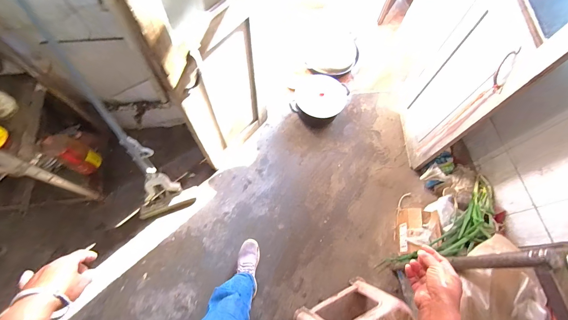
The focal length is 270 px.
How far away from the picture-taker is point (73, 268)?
0.43 m

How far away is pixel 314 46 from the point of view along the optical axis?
1.68m

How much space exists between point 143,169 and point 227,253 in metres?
0.56

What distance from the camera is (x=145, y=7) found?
1.875ft

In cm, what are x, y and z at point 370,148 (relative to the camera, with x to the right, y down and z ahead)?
(48.9, -6.4, 150.6)

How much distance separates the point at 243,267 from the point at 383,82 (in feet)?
4.44

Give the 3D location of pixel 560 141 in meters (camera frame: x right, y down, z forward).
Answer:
(0.977, -0.066, 0.947)

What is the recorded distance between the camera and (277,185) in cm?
139.3

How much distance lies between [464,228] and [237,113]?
3.643 feet

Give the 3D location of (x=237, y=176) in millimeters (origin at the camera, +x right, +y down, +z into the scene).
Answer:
(-245, 89, 1412)

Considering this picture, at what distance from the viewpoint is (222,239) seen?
1.27m

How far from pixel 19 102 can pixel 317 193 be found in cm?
123.1

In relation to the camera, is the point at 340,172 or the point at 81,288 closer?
the point at 81,288

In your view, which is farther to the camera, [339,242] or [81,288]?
[339,242]

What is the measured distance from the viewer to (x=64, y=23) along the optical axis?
2.894 feet

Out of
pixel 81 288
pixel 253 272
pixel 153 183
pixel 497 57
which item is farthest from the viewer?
pixel 153 183

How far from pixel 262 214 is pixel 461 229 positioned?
876 mm

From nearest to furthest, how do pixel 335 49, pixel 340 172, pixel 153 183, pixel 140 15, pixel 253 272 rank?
pixel 140 15, pixel 253 272, pixel 153 183, pixel 340 172, pixel 335 49

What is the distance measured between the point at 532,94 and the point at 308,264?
114.7 cm

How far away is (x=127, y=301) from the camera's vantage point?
1.15 meters

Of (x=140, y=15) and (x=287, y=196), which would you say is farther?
(x=287, y=196)

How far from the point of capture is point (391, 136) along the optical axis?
1546 mm

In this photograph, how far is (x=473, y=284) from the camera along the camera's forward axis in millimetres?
791
